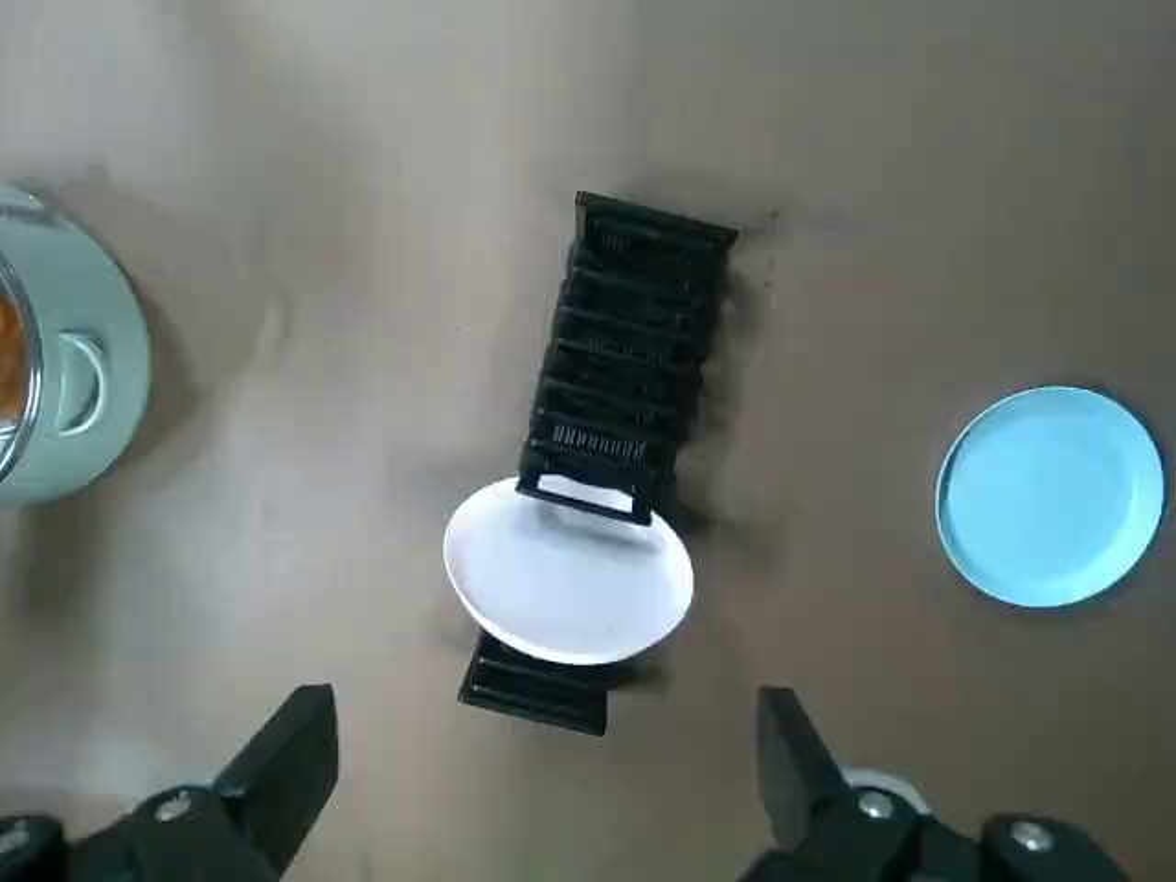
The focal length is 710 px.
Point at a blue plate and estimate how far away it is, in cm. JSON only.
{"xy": [1051, 482], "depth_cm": 58.8}
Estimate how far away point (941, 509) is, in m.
0.593
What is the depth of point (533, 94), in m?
0.568
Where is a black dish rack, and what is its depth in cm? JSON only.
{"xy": [634, 320], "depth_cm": 56.0}
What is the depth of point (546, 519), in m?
0.574
